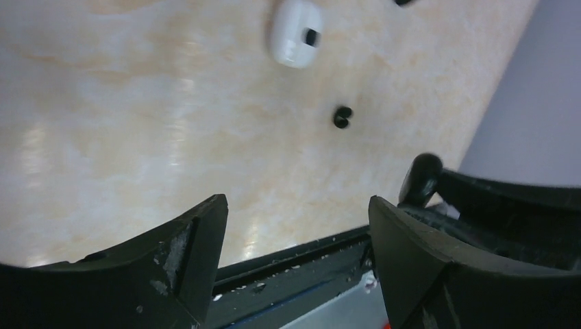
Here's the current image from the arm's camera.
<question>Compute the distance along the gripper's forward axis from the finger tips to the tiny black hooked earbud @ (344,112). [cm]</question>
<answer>18.2cm</answer>
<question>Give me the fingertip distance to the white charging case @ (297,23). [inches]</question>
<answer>6.0in</answer>
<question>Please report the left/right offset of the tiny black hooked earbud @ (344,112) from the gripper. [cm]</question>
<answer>5.5cm to the right</answer>
